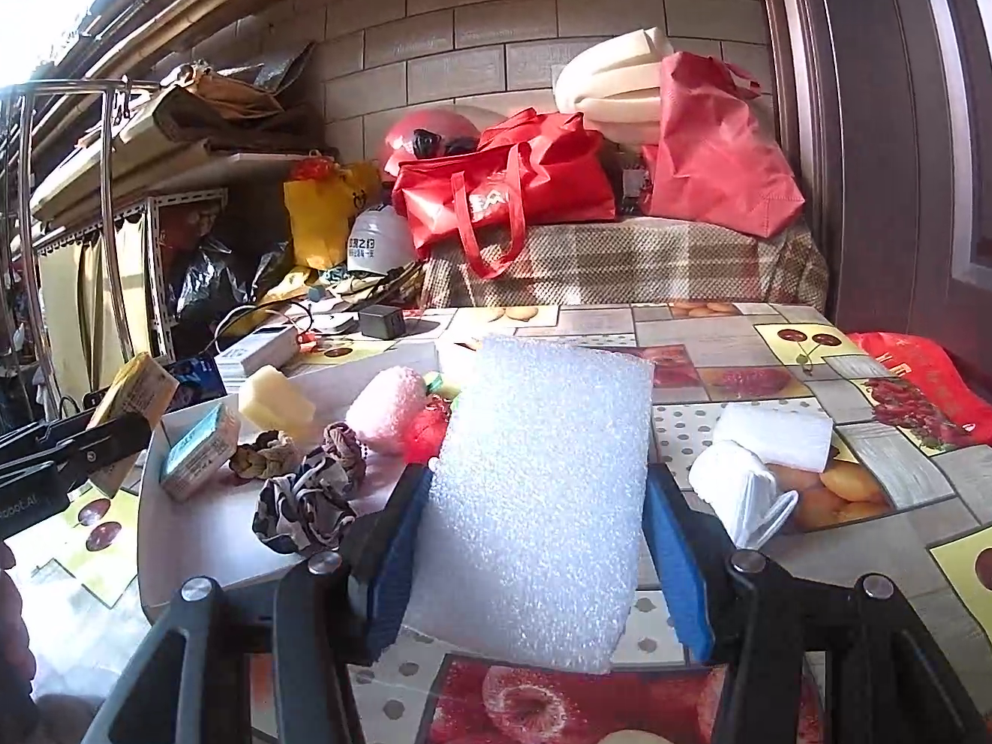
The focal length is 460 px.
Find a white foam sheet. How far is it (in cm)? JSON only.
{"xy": [542, 498], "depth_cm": 11.0}
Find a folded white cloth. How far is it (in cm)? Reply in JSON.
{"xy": [737, 483], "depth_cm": 21.4}
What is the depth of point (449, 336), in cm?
58.9
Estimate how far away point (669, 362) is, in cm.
46.2
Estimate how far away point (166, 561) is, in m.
0.185
